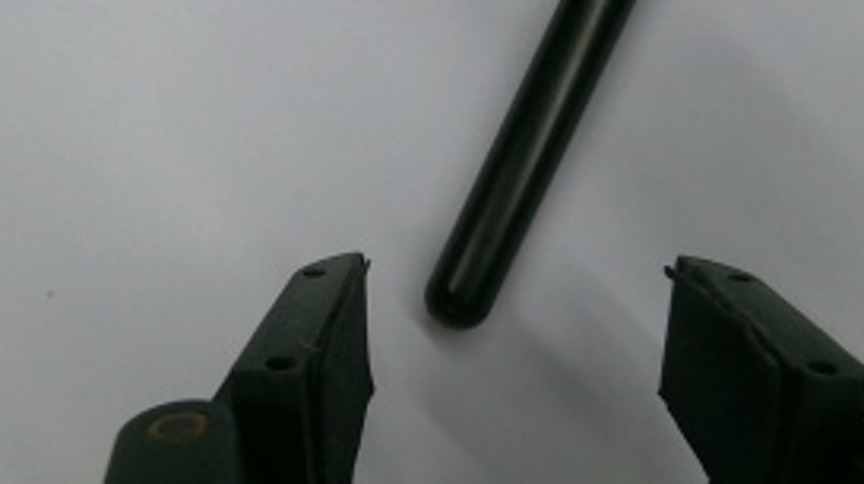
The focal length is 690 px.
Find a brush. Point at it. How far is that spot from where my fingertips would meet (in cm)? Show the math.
Where the fingertips would meet: at (512, 321), depth ≈ 11.2 cm
Brush: at (545, 105), depth ≈ 11.3 cm
Forward = object depth - fingertip depth = 11.3 - 11.2 = 0.1 cm
Right of the fingertips ≈ 0.6 cm
Down from the fingertips ≈ -3.5 cm
Straight-line distance = √(forward² + right² + down²) = √(0.1² + 0.6² + (-3.5)²) = 3.6 cm
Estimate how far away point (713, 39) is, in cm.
12.2
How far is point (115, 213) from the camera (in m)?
0.129
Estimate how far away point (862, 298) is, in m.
0.120
